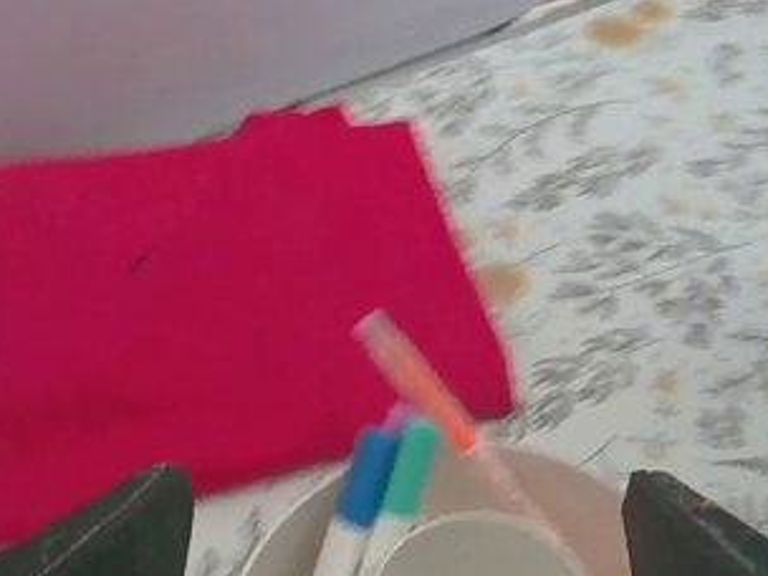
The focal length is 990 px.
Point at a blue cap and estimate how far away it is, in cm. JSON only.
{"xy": [375, 448], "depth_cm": 30.0}
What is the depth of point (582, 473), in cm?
32.3
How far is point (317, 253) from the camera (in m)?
0.494
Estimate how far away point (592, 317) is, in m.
0.496
